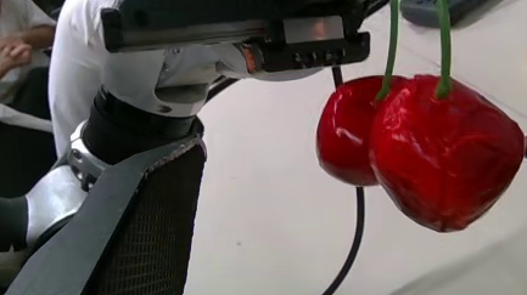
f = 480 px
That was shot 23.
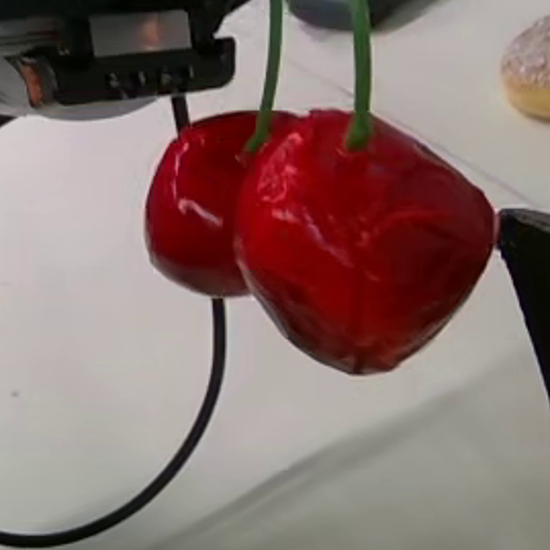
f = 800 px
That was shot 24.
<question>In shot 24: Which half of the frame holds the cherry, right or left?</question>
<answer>Right</answer>
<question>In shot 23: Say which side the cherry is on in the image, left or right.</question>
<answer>Right</answer>
